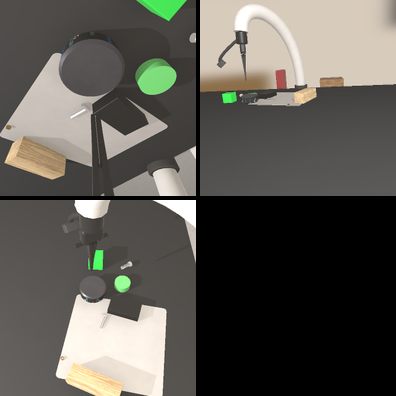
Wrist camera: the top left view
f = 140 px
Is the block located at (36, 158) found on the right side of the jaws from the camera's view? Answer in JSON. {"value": false}
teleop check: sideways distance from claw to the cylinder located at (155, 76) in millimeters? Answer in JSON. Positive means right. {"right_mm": 93}
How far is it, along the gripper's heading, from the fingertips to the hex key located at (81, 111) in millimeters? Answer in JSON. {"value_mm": 101}
